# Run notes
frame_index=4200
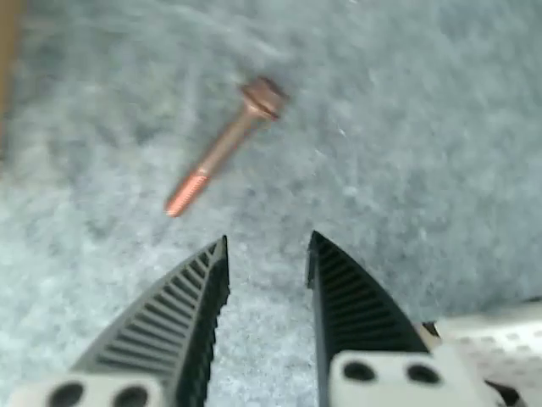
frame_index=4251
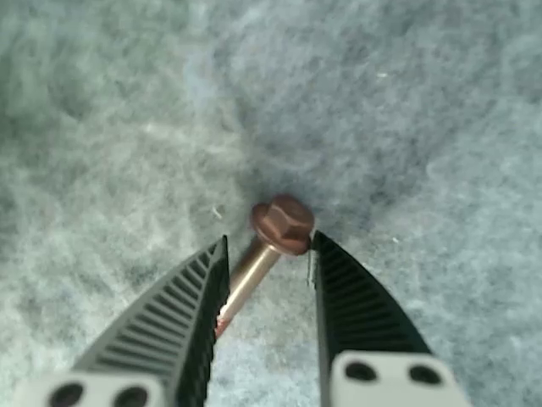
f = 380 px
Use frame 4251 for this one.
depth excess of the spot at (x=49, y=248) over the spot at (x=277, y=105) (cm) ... 2.4
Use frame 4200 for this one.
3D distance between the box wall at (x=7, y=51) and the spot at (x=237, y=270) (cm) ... 14.0
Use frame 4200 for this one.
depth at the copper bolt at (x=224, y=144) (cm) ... 16.7
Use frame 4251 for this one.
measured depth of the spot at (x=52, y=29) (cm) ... 10.4
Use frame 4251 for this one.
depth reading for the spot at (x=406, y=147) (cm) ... 10.9
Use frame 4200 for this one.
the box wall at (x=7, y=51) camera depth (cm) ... 16.3
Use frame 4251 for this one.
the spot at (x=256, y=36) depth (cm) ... 10.0
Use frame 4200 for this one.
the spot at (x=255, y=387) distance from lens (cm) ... 20.8
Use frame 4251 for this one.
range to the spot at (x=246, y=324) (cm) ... 13.4
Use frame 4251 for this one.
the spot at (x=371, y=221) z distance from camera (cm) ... 11.9
